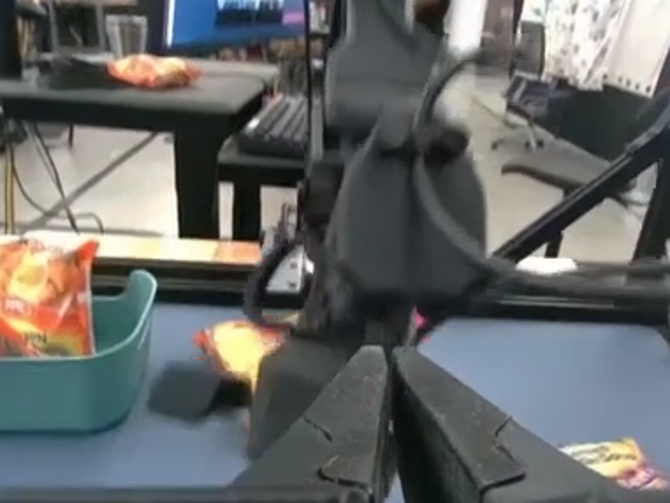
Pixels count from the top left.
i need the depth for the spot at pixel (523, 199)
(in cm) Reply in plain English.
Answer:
Around 346.0 centimetres.
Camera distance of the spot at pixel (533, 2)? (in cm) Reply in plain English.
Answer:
The depth is 494.0 centimetres.
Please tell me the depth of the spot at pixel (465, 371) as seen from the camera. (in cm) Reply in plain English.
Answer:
Its depth is about 53.6 centimetres.
